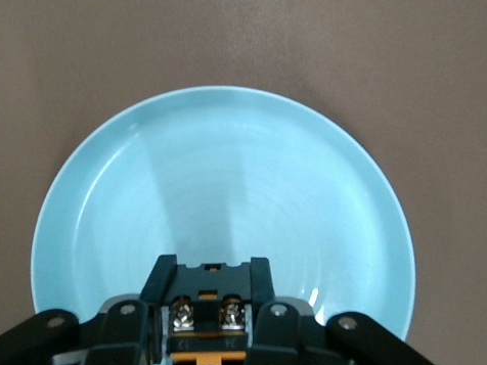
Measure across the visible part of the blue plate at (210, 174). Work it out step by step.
Actual span ≈ 17.1 cm
Edge pixels: (46, 197), (405, 217)
Span in pixels = √((405 − 46)² + (217 − 197)²) = 360 px
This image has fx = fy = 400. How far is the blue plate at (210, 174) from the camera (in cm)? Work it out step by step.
Depth = focal length × actual span ÷ span in pixels = 400 × 17.1 ÷ 360 = 19.0 cm
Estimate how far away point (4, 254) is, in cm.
21.3
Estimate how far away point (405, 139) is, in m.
0.201
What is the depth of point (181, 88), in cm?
20.4
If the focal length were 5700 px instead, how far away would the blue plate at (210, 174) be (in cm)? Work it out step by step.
Depth = focal length × actual span ÷ span in pixels = 5700 × 17.1 ÷ 360 = 270.8 cm
